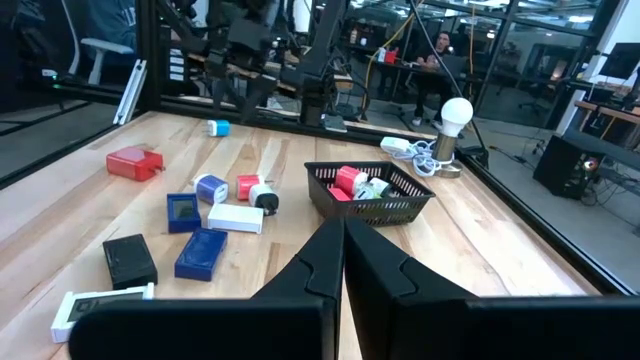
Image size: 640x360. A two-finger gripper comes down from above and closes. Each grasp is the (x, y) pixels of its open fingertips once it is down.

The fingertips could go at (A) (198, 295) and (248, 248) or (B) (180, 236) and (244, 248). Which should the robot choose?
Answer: B

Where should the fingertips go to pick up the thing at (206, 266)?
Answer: [[175, 252], [230, 261]]

